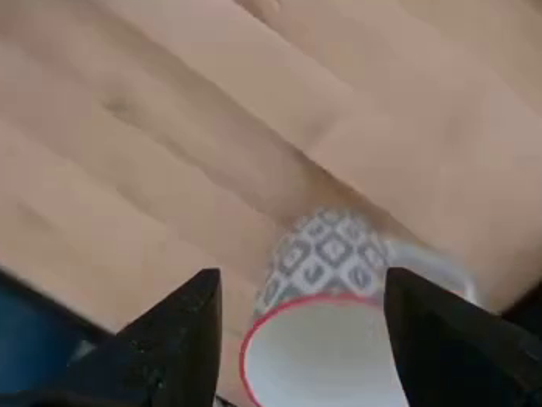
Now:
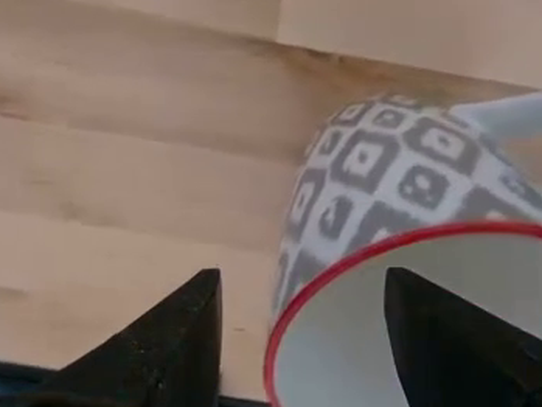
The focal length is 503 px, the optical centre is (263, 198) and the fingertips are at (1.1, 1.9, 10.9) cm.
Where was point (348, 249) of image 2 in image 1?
[318, 292]
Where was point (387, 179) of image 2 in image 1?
[343, 266]
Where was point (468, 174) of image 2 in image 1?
[380, 280]
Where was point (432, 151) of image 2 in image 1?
[368, 261]
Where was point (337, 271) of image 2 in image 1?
[310, 300]
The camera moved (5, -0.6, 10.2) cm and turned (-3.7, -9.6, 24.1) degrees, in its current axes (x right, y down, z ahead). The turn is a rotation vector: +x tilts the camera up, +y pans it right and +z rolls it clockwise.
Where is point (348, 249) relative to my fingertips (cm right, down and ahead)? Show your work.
In image 1: (318, 292)
Lens distortion: small
Without the rotation = (318, 292) rotated by (3.7, 9.6, -24.1) degrees = (431, 213)
Parallax in x = 431 − 348 = 83 px
Pixels from centre = 431 − 263 = 168 px
Depth = (focal length × move right − pixels from centre × move ahead) ÷ parallax = (503 × 5 − 168 × 10.2) ÷ 83 = (2515 − 1713.6) ÷ 83 = 801.4 ÷ 83 = 9.7 cm
Right of the camera = (x − centre x) × depth ÷ focal length = (348 − 263) × 9.7 ÷ 503 = 1.6 cm
Down from the camera = (y − centre y) × depth ÷ focal length = (249 − 198) × 9.7 ÷ 503 = 1.0 cm
Offset = (right, down, depth) − fingertips = (1.6, 1.0, 9.7) − (1.1, 1.9, 10.9) = (0.5, -0.9, -1.2) cm
Would closing now pinch that exact spot? maybe
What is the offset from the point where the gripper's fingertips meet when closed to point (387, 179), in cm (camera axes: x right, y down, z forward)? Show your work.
In image 1: (343, 266)
Lens distortion: small
Without the rotation = (343, 266) rotated by (3.7, 9.6, -24.1) degrees = (445, 178)
Parallax in x = 445 − 387 = 58 px
Pixels from centre = 445 − 263 = 182 px
Depth = (focal length × move right − pixels from centre × move ahead) ÷ parallax = (503 × 5 − 182 × 10.2) ÷ 58 = (2515 − 1856.4) ÷ 58 = 658.6 ÷ 58 = 11.4 cm
Right of the camera = (x − centre x) × depth ÷ focal length = (387 − 263) × 11.4 ÷ 503 = 2.8 cm
Down from the camera = (y − centre y) × depth ÷ focal length = (179 − 198) × 11.4 ÷ 503 = -0.4 cm
Offset = (right, down, depth) − fingertips = (2.8, -0.4, 11.4) − (1.1, 1.9, 10.9) = (1.7, -2.3, 0.5) cm
Would closing now pinch that exact spot? no
